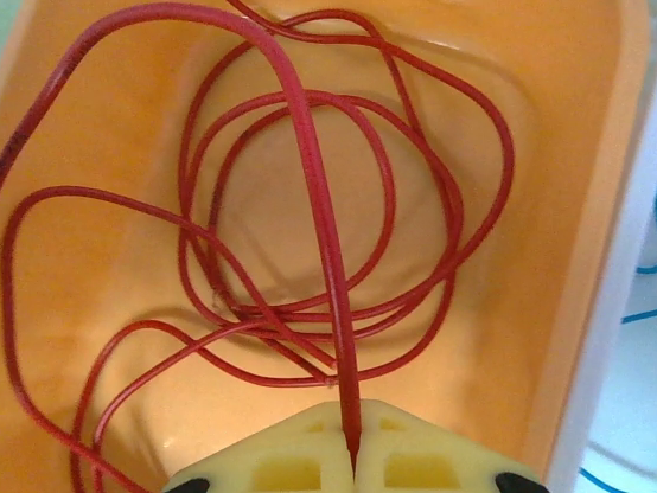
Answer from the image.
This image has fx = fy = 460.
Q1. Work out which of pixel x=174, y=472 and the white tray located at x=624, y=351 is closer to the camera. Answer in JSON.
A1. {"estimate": "white tray located at x=624, y=351"}

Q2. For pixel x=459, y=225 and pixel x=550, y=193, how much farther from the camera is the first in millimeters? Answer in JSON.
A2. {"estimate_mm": 38}

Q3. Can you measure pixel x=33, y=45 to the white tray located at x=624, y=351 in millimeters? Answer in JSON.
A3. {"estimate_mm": 203}

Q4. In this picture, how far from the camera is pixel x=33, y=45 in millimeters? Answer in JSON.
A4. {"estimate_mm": 135}

